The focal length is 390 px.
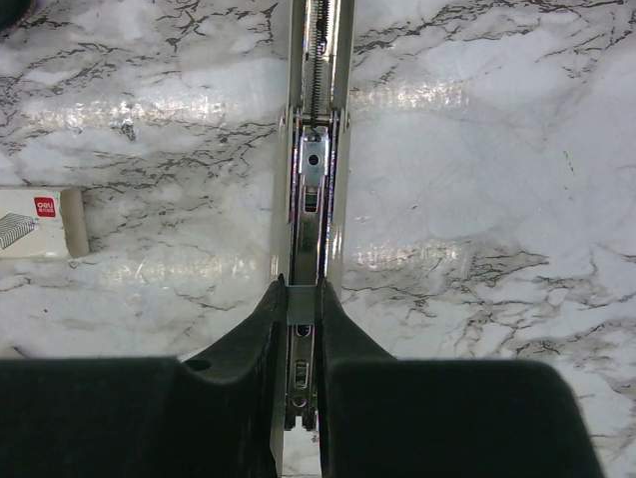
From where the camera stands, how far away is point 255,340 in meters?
0.091

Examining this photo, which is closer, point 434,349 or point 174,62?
point 174,62

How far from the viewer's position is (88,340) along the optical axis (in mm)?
198

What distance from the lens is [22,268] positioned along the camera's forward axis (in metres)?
0.187

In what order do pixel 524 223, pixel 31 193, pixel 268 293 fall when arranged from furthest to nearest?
pixel 524 223 → pixel 31 193 → pixel 268 293

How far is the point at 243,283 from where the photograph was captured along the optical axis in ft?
0.632

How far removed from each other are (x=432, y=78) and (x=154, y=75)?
12.0cm

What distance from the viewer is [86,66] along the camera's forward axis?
16.5cm

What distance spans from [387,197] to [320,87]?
0.202 ft

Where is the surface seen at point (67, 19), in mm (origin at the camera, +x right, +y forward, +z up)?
(-103, 161, 90)

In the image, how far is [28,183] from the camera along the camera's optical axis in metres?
0.177

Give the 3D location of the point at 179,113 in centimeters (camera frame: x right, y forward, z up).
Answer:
(-6.1, 17.2, 5.5)

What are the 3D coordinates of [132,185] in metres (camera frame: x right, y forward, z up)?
(-0.085, 0.179, 0.024)

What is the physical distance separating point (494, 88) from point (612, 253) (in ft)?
0.342

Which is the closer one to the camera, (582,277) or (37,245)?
(37,245)

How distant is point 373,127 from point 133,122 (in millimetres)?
106

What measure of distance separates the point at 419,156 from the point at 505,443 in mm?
162

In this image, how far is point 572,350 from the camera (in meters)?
0.208

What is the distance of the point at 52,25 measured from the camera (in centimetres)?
16.1

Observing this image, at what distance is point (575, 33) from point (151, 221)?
0.207m

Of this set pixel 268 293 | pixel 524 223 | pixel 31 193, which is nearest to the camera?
pixel 268 293

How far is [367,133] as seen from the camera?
0.578 feet
